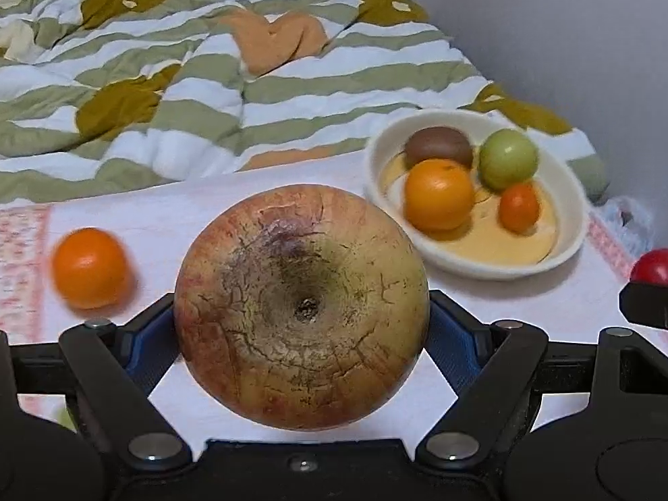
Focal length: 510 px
(1) Is the blemished reddish apple near column 299, row 294 more than 3 inches wide?
Solution: Nope
(2) To bring the red cherry tomato near column 660, row 266 to the blemished reddish apple near column 299, row 294, is the motion to the right or to the left in the image?
Solution: Left
(3) In this photo, which way must the red cherry tomato near column 660, row 266 travel vertically to reach the green apple near column 506, row 156: up or down?
Solution: Up
(4) Versus the green apple near column 506, row 156, is the blemished reddish apple near column 299, row 294 further right or further left in the image?
Solution: Left
(5) So to get the blemished reddish apple near column 299, row 294 to the green apple near column 506, row 156, are we moving it closer to the camera or farther from the camera?
Solution: Farther
(6) Thinking about the green apple near column 506, row 156, would the red cherry tomato near column 660, row 266 need to go farther away from the camera or closer to the camera to end up in the same spot?
Solution: Farther
(7) The blemished reddish apple near column 299, row 294 stays where it is. Does the green apple near column 506, row 156 need to move up or down in the image to get there?
Solution: Down
